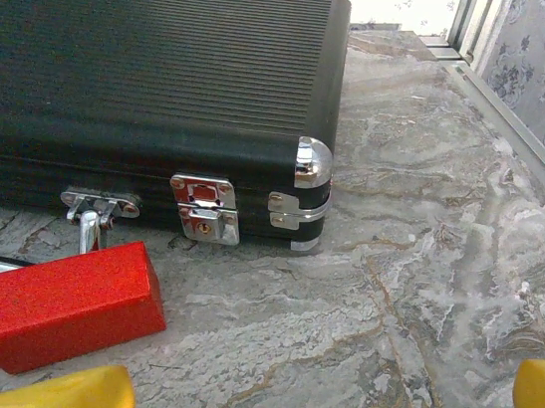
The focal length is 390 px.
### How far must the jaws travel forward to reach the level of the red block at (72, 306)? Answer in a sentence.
To be level with the red block at (72, 306), the gripper must still advance 4.8 centimeters.

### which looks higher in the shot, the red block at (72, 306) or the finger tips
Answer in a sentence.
In the shot, the red block at (72, 306) appears higher than the finger tips.

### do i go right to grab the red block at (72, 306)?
No

